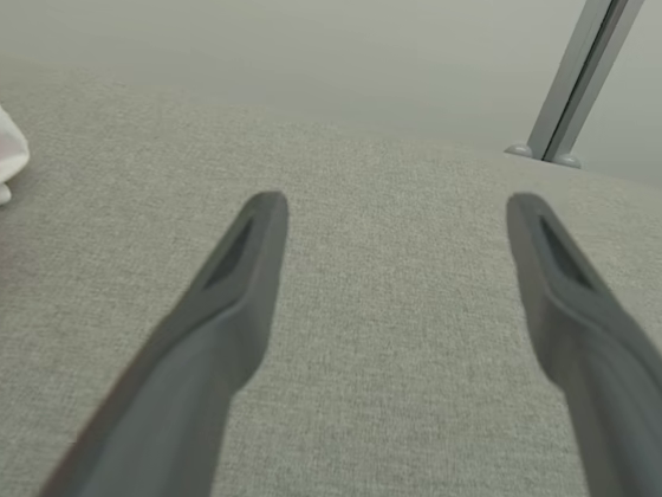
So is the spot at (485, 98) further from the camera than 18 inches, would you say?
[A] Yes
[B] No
A
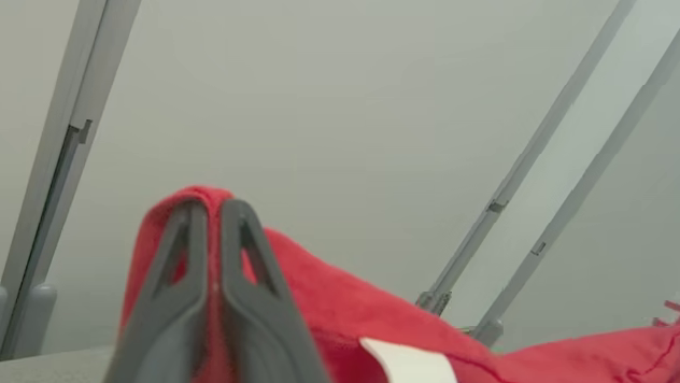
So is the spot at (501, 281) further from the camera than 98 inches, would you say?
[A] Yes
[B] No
B
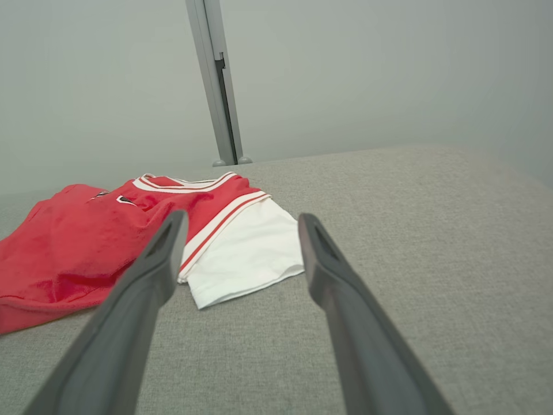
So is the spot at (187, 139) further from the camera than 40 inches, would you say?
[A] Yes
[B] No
B
